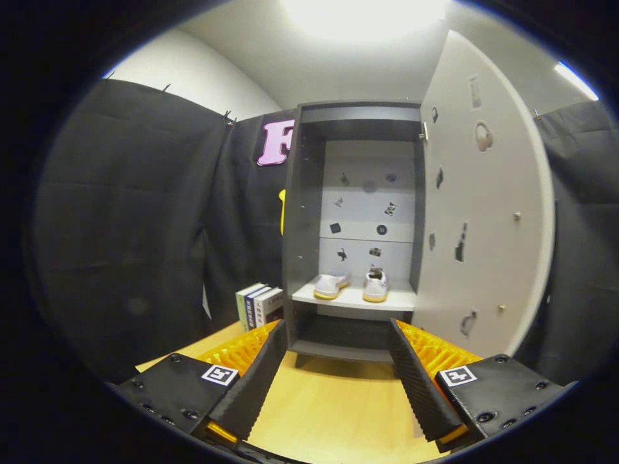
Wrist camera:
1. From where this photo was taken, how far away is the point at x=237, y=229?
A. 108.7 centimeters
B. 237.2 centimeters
A
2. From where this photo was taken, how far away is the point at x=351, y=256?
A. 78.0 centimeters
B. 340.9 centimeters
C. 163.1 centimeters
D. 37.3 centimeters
A
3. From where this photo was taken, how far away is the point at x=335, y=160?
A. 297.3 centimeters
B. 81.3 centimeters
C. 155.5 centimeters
B
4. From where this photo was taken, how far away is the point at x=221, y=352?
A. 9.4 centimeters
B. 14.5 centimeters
A
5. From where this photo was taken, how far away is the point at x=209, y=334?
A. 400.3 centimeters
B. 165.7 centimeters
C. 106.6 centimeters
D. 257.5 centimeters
C
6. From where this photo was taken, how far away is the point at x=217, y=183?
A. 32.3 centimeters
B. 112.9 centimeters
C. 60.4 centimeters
B
